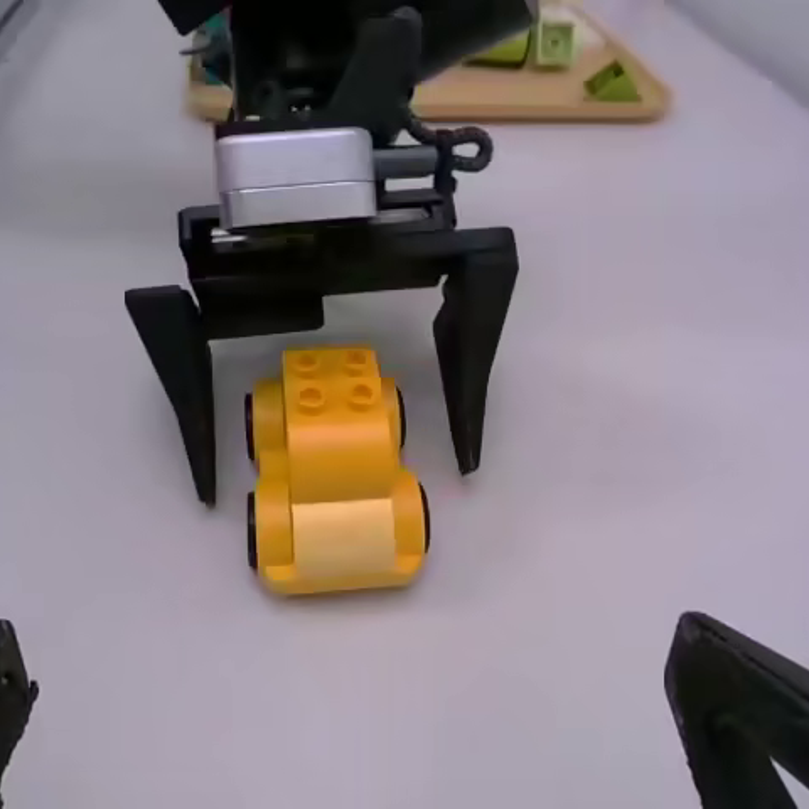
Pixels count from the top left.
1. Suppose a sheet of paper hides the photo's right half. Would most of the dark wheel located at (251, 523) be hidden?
No.
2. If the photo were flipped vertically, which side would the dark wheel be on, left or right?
Left.
